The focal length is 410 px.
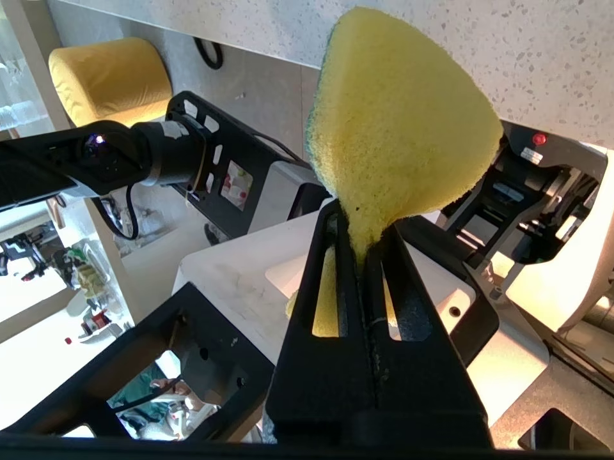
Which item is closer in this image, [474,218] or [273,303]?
[273,303]

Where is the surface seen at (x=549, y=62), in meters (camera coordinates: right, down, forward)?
(0.154, -0.106, 0.256)

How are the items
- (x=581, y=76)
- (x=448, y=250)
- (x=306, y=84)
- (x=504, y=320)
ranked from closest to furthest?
(x=581, y=76) → (x=504, y=320) → (x=448, y=250) → (x=306, y=84)

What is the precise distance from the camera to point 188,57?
2058 millimetres

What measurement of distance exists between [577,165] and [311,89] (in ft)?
3.418

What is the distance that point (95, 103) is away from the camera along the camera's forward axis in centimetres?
197.2

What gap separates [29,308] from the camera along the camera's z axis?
353.1 centimetres

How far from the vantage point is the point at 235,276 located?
12.11 inches

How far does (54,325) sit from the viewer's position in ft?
11.511

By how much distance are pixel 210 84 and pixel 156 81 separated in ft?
1.203

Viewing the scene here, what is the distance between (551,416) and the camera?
0.386 meters

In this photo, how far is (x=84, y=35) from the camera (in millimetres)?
2724

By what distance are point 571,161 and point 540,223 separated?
26.7cm

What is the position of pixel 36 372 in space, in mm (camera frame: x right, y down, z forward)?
(-2115, 1120, 3231)

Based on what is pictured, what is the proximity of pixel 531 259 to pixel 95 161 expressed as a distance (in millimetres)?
1012

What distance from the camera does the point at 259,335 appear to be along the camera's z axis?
0.265m

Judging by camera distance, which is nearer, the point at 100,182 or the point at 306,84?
the point at 100,182

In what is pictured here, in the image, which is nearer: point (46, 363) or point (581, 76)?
point (581, 76)

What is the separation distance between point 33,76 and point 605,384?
4.214 ft

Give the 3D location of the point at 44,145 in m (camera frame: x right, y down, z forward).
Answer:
(-0.279, -0.090, 0.440)

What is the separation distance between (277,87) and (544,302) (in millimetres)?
1285

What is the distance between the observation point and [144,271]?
1680 mm

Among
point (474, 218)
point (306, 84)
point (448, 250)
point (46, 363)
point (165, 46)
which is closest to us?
point (448, 250)
